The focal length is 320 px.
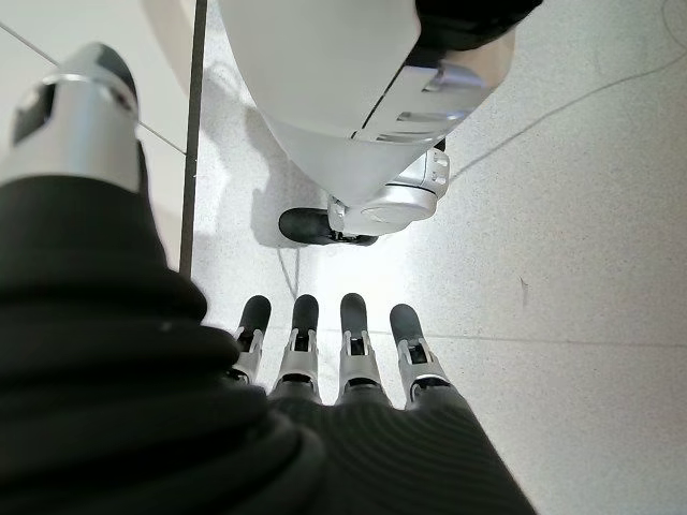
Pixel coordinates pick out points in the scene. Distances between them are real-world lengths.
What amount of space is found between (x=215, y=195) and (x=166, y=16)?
257 mm

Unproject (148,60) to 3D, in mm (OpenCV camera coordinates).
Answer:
(-204, -242, 389)

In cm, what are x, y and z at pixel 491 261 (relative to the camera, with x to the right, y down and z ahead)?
(31.5, 0.4, 57.8)

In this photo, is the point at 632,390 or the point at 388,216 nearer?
the point at 388,216

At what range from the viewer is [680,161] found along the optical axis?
0.569m

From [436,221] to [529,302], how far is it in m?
0.222

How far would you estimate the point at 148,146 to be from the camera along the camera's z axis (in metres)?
0.397

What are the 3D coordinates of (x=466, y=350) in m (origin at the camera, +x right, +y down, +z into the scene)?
(0.270, 0.165, 0.577)

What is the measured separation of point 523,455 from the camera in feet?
1.878

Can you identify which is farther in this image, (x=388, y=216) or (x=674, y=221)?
(x=674, y=221)

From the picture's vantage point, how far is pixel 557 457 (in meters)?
0.571

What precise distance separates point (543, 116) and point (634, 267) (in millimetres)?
320

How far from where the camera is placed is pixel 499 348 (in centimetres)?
57.6

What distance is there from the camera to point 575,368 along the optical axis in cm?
57.2

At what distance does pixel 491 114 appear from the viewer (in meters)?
0.578

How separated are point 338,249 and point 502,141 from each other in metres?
0.355

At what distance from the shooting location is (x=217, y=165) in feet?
1.876

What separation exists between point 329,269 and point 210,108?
1.167 ft

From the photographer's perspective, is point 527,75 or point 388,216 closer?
point 388,216

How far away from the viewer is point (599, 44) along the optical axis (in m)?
0.575

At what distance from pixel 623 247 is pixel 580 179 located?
145mm
